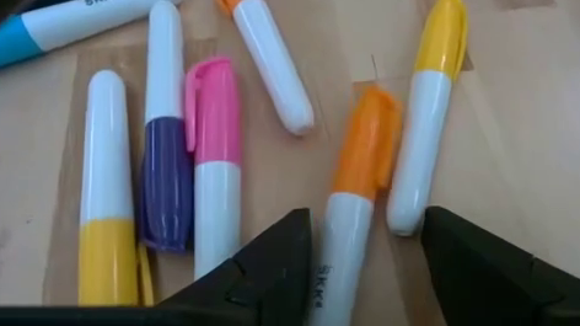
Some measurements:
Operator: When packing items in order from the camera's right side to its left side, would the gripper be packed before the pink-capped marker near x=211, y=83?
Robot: yes
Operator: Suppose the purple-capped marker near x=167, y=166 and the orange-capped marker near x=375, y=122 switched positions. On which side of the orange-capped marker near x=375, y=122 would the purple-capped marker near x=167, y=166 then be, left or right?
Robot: right
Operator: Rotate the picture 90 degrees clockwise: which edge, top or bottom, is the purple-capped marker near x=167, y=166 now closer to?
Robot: top
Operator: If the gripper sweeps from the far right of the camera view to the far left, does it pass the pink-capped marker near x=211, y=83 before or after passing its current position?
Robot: after
